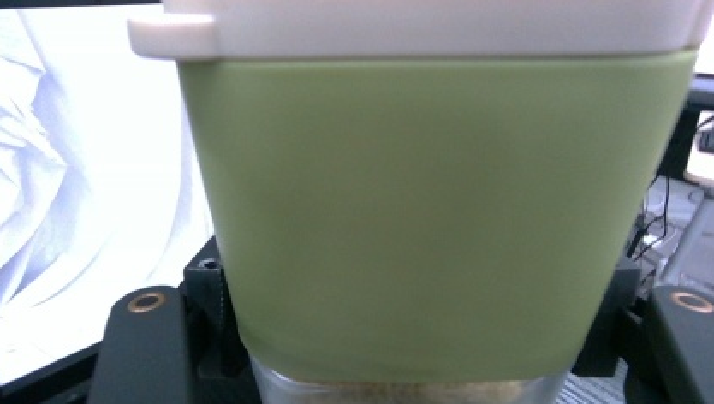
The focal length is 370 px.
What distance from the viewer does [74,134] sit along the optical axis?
50.38 inches

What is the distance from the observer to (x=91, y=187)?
1356 millimetres

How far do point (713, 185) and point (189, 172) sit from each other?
1.635 m

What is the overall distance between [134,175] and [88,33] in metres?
0.496

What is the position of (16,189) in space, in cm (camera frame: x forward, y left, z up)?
(118.1, 108.8, 4.1)

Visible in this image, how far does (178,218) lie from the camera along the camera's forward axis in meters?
1.541

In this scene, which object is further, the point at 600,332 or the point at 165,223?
the point at 165,223

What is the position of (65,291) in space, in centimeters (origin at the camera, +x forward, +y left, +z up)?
(138.2, 108.9, -33.7)

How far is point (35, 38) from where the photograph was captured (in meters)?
1.163

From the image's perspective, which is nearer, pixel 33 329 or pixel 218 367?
pixel 218 367

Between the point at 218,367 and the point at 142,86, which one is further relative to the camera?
the point at 142,86

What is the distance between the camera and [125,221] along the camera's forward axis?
4.745 ft

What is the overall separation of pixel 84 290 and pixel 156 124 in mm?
700

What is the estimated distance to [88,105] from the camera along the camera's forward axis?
4.194 ft

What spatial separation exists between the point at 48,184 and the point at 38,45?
44.1 centimetres

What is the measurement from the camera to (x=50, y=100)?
3.978 feet

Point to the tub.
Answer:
(440, 211)

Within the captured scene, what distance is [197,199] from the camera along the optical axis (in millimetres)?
1555
